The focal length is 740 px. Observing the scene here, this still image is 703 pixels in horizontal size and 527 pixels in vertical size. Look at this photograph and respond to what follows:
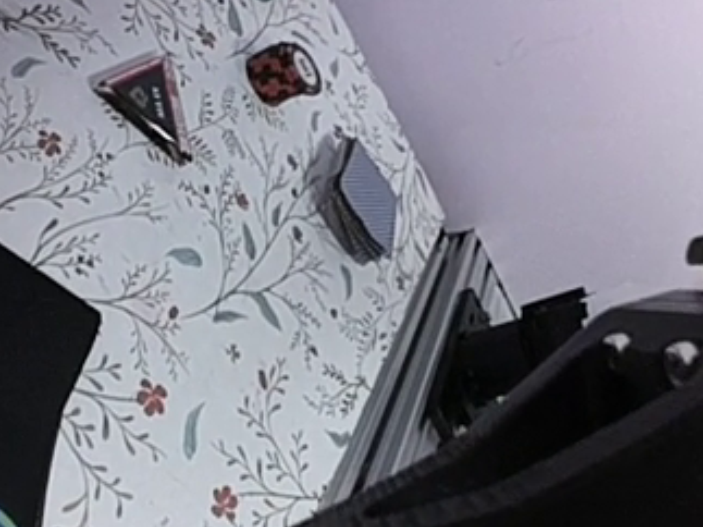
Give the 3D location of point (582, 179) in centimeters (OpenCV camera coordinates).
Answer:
(24.3, -8.9, 75.4)

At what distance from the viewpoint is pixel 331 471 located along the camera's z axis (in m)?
0.423

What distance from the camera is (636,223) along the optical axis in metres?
0.760

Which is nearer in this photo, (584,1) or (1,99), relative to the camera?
(1,99)

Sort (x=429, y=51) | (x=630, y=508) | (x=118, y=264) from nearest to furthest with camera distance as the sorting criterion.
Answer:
1. (x=630, y=508)
2. (x=118, y=264)
3. (x=429, y=51)

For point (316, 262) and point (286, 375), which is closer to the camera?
point (286, 375)

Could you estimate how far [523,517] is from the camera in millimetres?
81

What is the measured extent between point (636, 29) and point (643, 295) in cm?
29.9

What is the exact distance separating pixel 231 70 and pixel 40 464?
30.3cm

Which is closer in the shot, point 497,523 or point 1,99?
point 497,523

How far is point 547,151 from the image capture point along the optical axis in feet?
2.462

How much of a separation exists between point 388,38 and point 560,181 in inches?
9.21

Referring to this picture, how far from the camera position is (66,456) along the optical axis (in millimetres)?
264

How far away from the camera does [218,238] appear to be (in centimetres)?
40.0

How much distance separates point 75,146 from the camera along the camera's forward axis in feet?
1.061

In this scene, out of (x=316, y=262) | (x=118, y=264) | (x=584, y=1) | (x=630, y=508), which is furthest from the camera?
(x=584, y=1)

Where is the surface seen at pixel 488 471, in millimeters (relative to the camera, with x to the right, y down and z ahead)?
(21, 32, 109)

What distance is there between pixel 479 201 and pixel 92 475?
59.9 centimetres

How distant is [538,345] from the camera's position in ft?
1.929

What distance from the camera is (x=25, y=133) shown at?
0.297 meters

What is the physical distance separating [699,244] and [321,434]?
32.7 cm

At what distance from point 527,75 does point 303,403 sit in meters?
0.453

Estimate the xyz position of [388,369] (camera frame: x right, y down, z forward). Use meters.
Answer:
(0.027, 0.076, 0.531)
